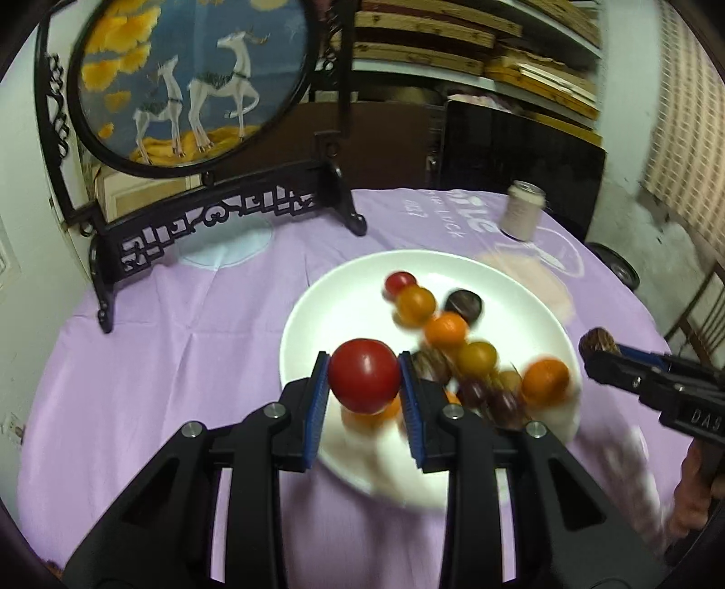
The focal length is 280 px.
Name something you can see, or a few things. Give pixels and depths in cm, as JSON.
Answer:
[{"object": "round deer painting", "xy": [195, 82], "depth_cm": 19.9}, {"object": "red tomato", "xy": [364, 382], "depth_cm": 10.2}, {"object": "white plate", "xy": [345, 290], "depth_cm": 26.6}]

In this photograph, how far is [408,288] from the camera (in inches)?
9.79

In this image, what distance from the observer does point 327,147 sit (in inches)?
14.08

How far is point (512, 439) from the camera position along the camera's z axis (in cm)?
6.7

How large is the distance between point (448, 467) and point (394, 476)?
0.108 meters

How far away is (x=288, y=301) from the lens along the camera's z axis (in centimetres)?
28.5

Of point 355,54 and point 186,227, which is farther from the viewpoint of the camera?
point 355,54

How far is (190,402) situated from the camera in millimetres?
185

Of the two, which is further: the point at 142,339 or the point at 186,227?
the point at 186,227

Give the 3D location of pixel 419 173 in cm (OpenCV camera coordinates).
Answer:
(22.3, -45.3, 102.8)

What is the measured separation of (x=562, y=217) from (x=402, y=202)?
3.728ft

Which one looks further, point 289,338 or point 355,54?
point 355,54

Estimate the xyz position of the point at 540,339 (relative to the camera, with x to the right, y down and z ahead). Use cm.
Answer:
(17.6, 5.1, 23.3)

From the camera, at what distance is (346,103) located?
0.322 m

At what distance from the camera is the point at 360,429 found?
177mm

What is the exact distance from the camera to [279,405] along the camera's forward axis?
0.263 feet

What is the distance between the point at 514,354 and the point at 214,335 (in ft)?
0.953

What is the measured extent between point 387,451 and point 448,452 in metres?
0.122
